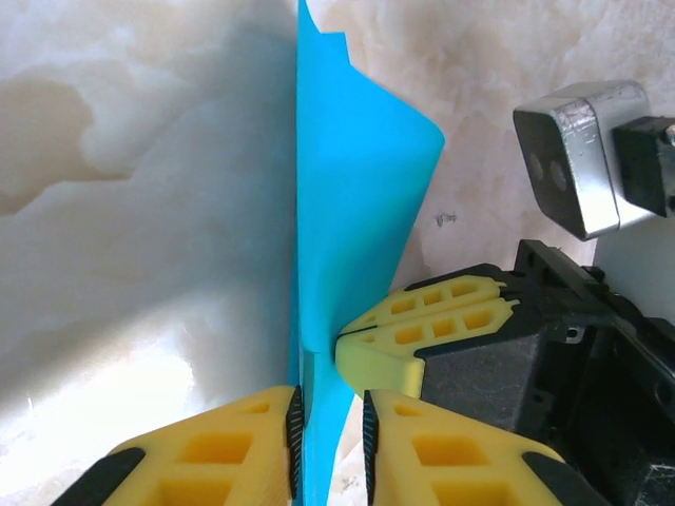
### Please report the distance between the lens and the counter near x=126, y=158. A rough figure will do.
0.11 m

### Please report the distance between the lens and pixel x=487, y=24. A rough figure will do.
0.20 m

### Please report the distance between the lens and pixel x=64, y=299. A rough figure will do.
0.10 m

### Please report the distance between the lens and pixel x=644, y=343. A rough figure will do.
0.12 m

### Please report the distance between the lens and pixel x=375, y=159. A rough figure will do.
0.16 m

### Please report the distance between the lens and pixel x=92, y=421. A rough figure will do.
0.11 m

